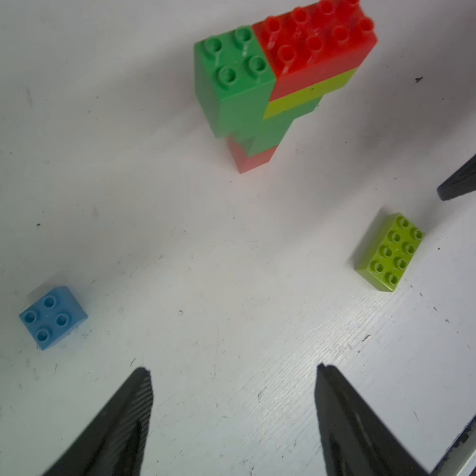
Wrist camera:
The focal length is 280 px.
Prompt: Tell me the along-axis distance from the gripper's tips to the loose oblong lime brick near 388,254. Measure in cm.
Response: 15.5 centimeters

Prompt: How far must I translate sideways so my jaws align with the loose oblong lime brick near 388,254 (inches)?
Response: right 5.4 inches

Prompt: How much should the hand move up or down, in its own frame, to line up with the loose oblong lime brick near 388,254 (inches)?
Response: down 2.1 inches

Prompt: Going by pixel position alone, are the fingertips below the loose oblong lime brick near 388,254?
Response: yes

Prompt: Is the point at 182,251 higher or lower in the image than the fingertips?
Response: higher

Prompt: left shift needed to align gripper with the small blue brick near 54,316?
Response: yes

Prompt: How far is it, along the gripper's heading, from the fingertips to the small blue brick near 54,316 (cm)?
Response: 9.6 centimeters

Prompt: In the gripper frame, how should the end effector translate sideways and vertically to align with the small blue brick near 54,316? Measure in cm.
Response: left 13.9 centimeters and down 6.7 centimeters

